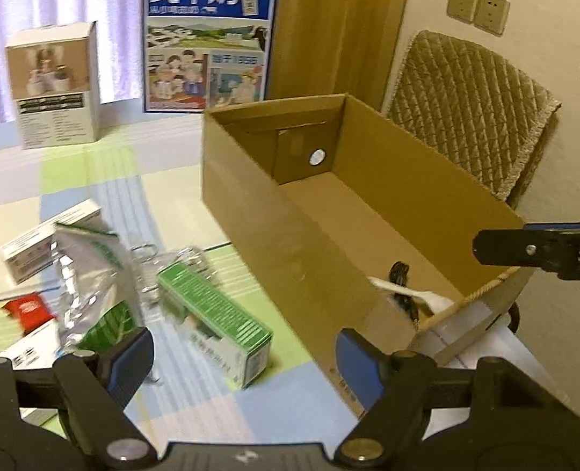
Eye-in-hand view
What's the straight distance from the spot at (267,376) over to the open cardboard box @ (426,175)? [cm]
Best guess: 28.4 centimeters.
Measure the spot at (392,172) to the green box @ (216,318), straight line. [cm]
Approximately 30.2 centimeters.
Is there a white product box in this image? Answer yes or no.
yes
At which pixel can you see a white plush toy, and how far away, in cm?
There isn't a white plush toy in this view.
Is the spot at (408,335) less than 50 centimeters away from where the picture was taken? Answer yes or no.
yes
